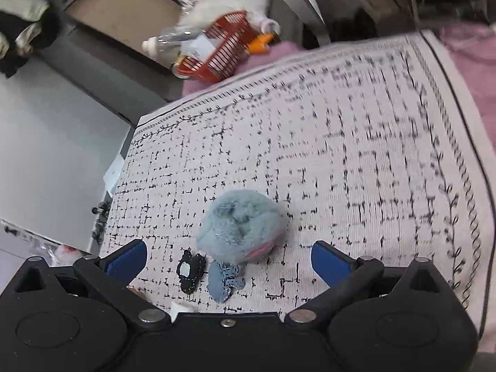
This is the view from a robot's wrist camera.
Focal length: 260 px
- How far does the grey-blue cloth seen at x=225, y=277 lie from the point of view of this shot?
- ~31.3cm
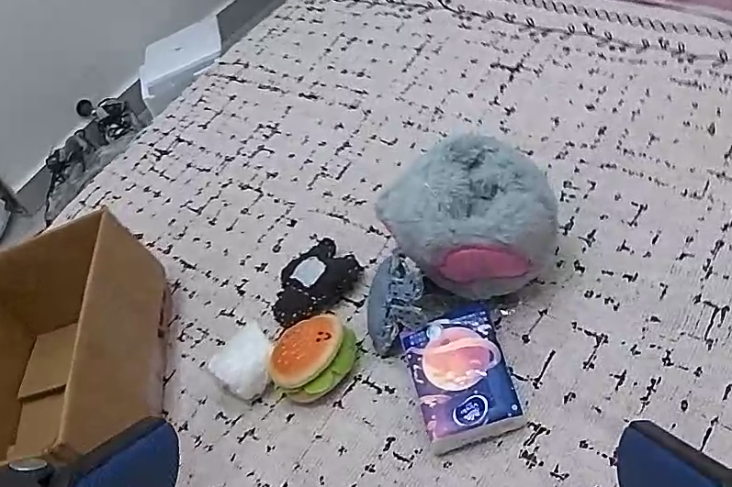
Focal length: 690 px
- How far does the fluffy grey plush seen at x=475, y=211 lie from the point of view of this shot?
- ~35.5cm
